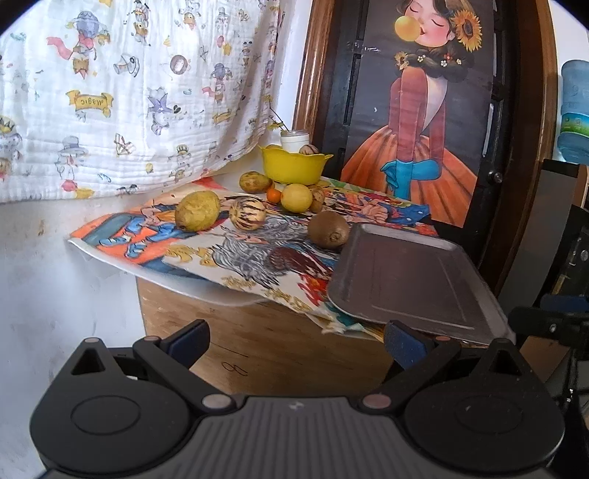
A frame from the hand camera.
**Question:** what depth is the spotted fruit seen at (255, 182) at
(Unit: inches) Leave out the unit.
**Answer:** 23.2

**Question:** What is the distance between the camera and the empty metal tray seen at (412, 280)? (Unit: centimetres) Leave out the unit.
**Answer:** 32.1

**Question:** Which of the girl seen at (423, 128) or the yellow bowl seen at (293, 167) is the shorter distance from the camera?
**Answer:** yellow bowl

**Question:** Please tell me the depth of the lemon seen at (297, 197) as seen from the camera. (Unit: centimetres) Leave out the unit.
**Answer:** 49.2

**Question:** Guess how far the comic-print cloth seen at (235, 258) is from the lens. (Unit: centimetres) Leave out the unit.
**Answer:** 28.0

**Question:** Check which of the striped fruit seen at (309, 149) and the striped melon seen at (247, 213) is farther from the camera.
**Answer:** striped fruit

